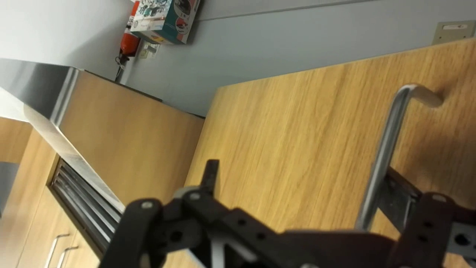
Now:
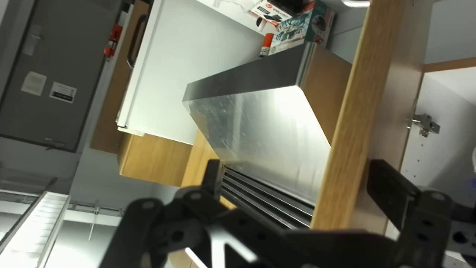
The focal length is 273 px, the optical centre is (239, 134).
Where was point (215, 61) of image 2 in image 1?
[68, 23]
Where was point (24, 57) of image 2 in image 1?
out of view
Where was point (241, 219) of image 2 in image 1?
on the gripper
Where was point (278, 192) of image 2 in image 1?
[105, 201]
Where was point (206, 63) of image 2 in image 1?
[54, 25]
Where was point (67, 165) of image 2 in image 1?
out of view
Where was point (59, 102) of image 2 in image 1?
out of view
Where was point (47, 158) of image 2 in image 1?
out of view
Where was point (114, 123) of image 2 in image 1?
out of view
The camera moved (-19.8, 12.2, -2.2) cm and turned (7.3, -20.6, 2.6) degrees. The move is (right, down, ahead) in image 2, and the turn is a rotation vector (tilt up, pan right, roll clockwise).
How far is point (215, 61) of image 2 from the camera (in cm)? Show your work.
In image 1: (68, 23)
Lens distortion: small
Without the rotation = (68, 23) rotated by (-7.3, 20.6, -2.6) degrees = (184, 78)
Parallax in x = 184 - 215 = -31 px
Pixels from centre = 184 - 239 = -55 px
Depth = (focal length × move right - pixels from centre × move ahead) / parallax = (273 × (-19.8) - (-55) × (-2.2)) / (-31) = (-5405.4 - 121) / (-31) = -5526.4 / (-31) = 178.3 cm
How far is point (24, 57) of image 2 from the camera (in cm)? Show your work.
In image 1: out of view, so can't triangulate
Estimated depth ≈ 343.8 cm
